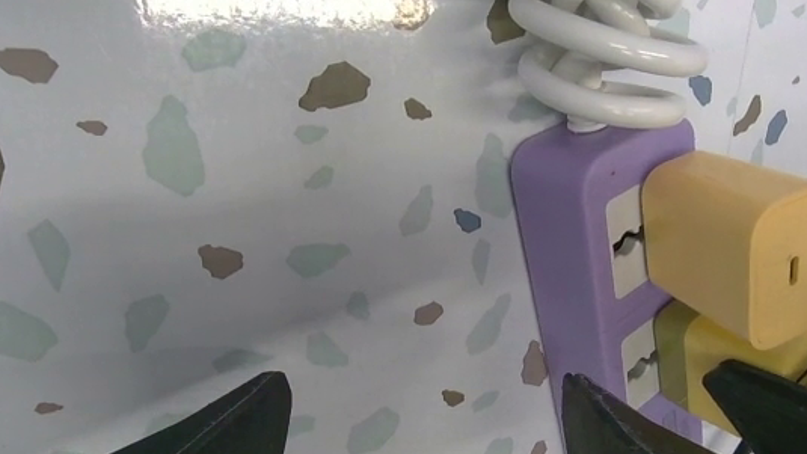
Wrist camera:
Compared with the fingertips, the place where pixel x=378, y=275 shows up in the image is higher.
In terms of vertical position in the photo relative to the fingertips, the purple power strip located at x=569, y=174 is further up.
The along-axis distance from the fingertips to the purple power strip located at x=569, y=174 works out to 5.3 cm.
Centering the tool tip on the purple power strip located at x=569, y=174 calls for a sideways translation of 4.0 cm to the right.
